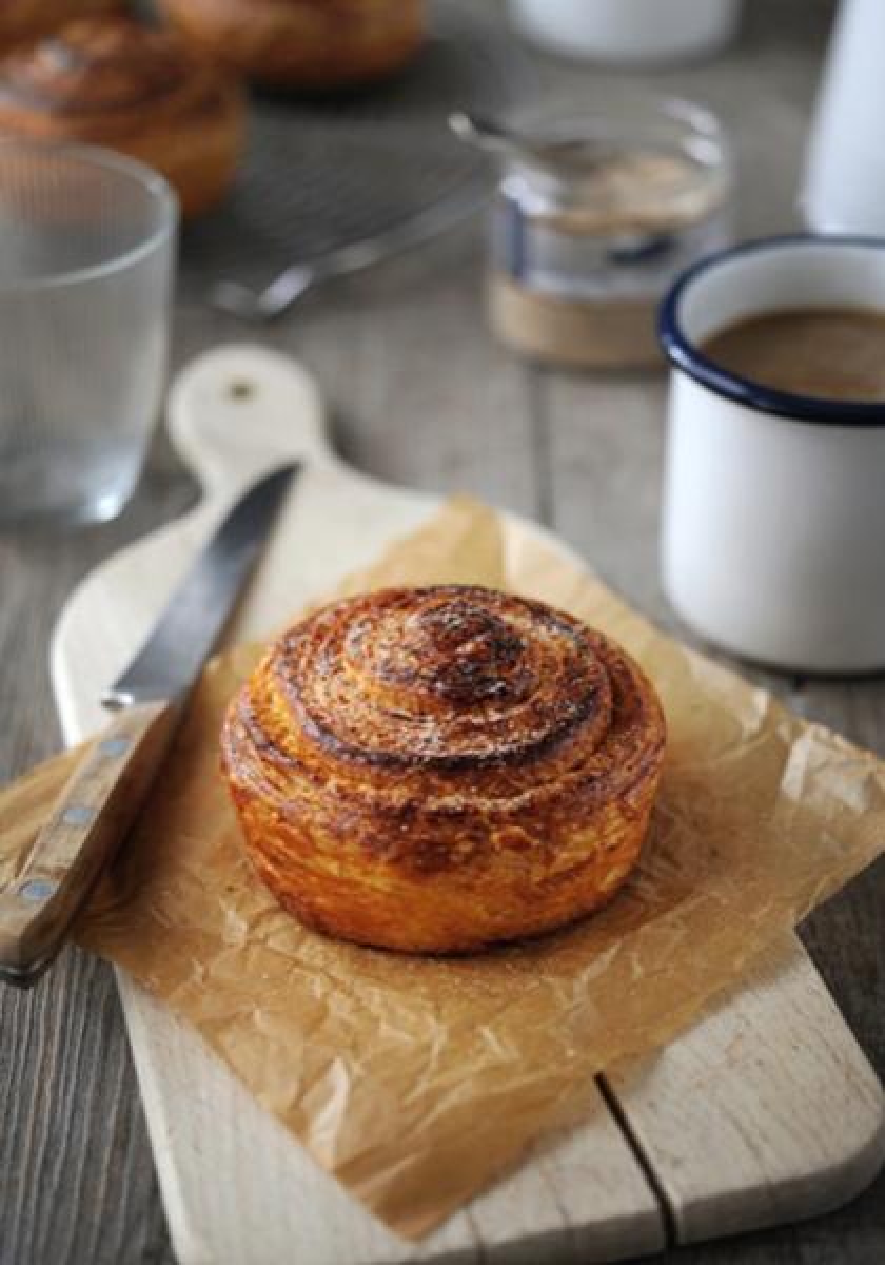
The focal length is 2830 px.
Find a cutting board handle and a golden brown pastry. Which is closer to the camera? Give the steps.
Cutting board handle: at (245, 416), depth ~ 84.8 cm
Golden brown pastry: at (441, 768), depth ~ 65.4 cm
Depths: 65.4 < 84.8
Answer: golden brown pastry
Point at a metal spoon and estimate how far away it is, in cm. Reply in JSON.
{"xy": [527, 142], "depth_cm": 90.6}
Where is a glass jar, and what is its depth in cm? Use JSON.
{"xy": [603, 226], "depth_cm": 88.3}
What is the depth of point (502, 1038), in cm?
64.0
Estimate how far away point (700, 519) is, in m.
0.767
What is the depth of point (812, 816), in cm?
69.5
